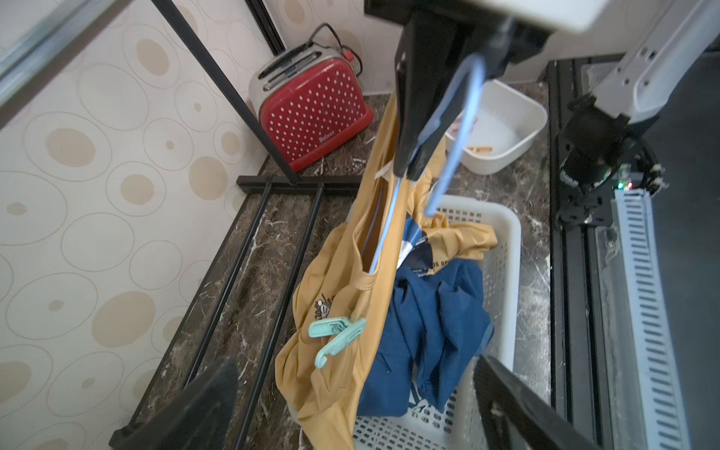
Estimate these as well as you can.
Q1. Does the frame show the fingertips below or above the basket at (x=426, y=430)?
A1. The fingertips appear above the basket at (x=426, y=430) in the frame.

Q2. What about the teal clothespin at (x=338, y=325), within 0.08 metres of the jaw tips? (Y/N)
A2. N

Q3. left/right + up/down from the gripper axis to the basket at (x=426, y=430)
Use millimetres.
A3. The alignment correction needed for the basket at (x=426, y=430) in the gripper frame is 98 millimetres to the right and 320 millimetres down.

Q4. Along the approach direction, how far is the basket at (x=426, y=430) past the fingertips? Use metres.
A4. Roughly 0.134 metres ahead of the tips.

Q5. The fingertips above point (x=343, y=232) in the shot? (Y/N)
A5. N.

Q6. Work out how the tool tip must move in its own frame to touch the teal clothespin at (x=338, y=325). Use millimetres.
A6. Move the gripper 16 millimetres to the left, 87 millimetres down and 99 millimetres forward.

